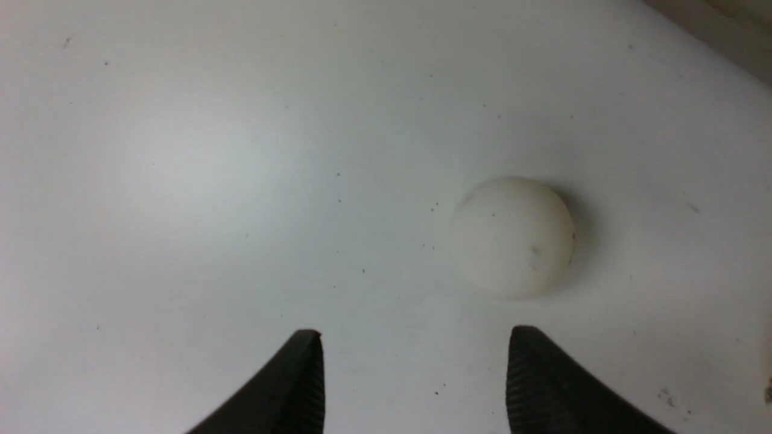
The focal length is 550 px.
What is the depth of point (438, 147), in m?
0.195
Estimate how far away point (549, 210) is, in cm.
19.0
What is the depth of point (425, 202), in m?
0.196
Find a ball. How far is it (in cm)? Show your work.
Location: (513, 235)
Edges: (451, 250), (573, 226)
Span in pixels = sqrt((573 - 451)^2 + (250 - 226)^2) = 124 px
Physical span ≈ 4.3 cm
Depth = focal length * physical span / span in pixels = 550 * 4.3 / 124 = 19.1 cm
